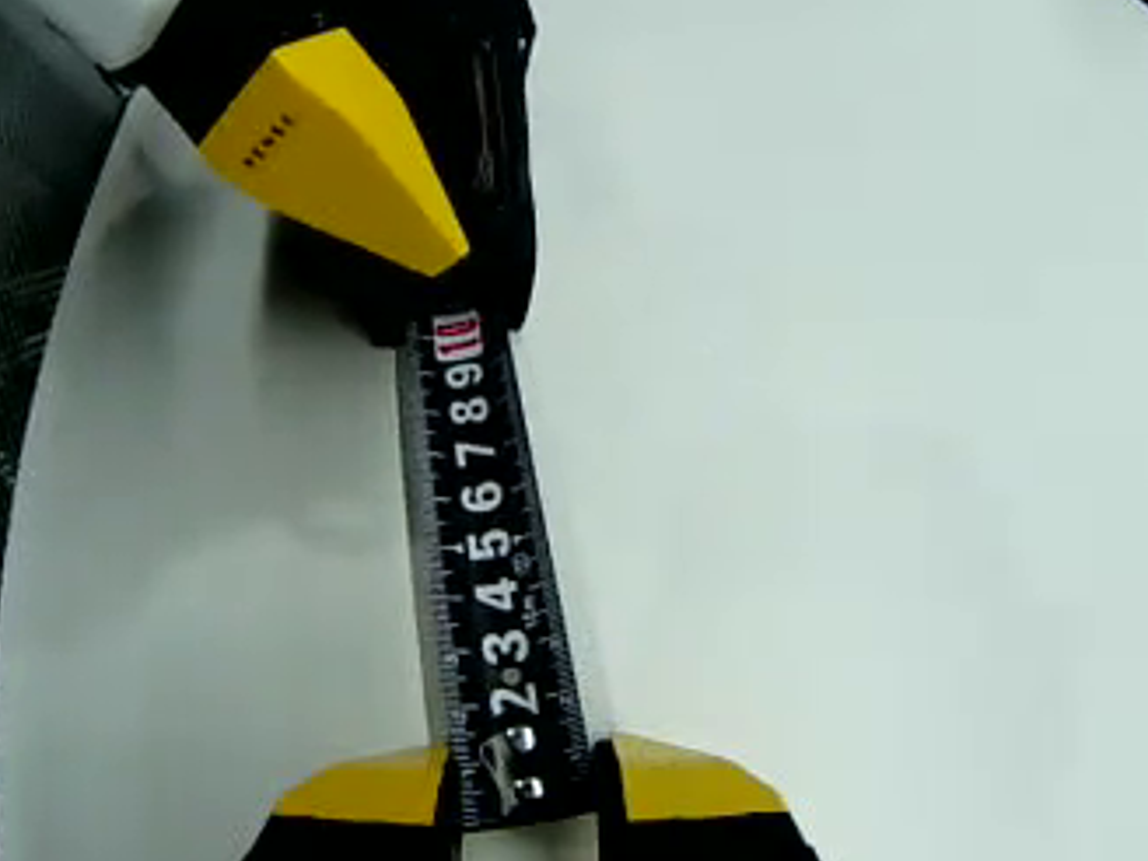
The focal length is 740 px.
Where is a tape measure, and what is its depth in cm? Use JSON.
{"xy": [491, 621], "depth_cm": 12.4}
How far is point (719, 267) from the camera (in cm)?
18.2
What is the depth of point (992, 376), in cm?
16.0
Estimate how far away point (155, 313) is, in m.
0.19
